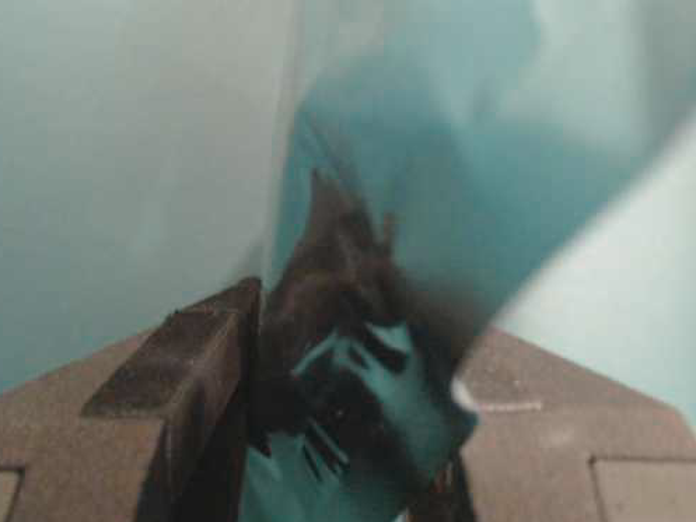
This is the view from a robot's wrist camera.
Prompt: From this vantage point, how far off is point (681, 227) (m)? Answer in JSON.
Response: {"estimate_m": 0.213}

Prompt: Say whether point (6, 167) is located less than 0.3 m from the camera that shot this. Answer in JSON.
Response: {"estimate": true}

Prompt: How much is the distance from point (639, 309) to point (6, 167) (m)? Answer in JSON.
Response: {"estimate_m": 0.142}

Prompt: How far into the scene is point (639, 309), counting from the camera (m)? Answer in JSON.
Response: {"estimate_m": 0.200}

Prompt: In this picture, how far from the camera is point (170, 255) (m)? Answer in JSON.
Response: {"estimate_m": 0.185}

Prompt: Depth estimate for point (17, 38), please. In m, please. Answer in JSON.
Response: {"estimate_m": 0.204}

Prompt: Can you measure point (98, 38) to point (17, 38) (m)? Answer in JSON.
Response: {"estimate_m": 0.018}

